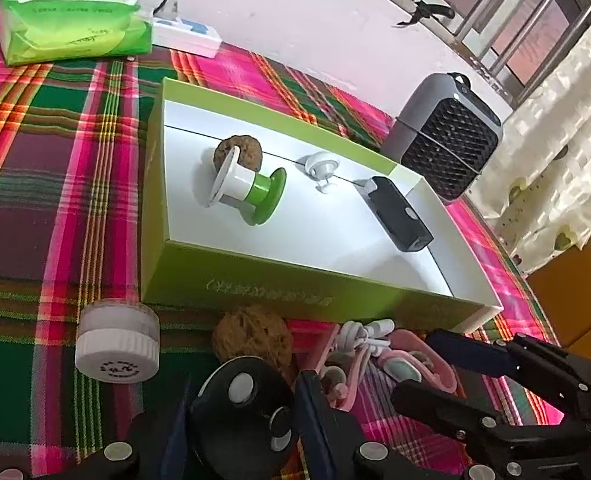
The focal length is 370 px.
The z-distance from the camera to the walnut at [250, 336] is 123 millimetres.
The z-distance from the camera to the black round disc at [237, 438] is 101 millimetres.
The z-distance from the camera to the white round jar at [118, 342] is 91 millimetres.
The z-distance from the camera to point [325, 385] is 139 millimetres.
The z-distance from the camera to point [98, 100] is 215 millimetres.
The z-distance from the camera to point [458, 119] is 336 millimetres.
